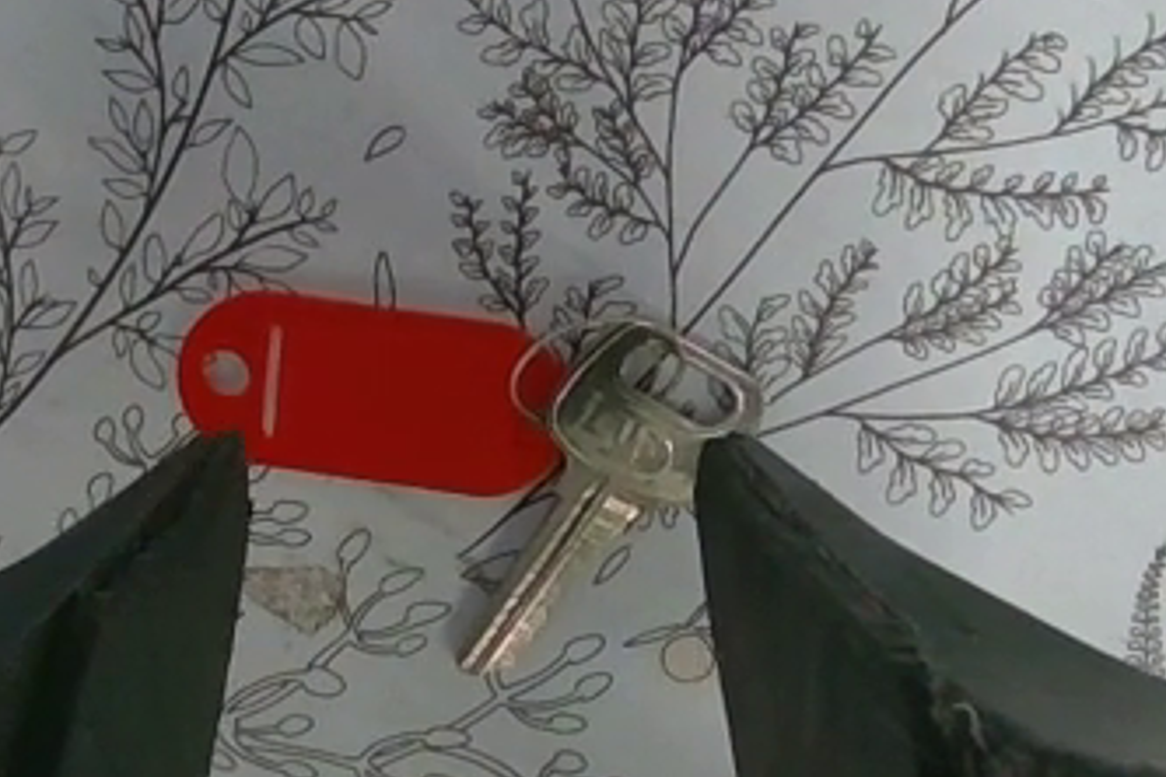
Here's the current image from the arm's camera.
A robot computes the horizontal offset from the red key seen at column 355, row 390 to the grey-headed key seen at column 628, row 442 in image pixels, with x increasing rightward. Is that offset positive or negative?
positive
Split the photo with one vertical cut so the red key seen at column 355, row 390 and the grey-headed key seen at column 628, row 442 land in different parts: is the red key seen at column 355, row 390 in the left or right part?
left
